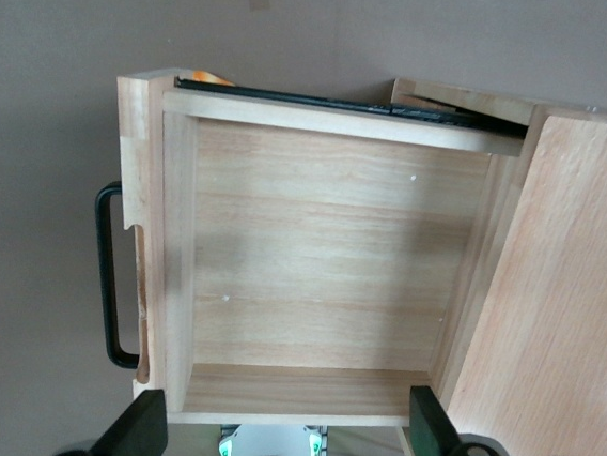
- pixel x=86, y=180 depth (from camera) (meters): 0.564
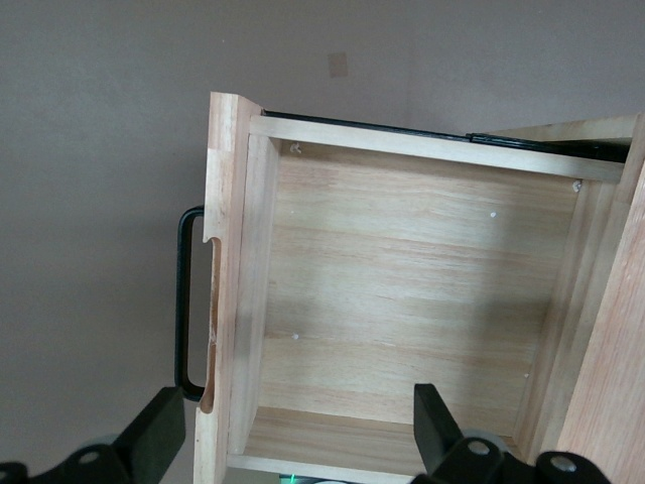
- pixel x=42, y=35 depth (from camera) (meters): 0.516
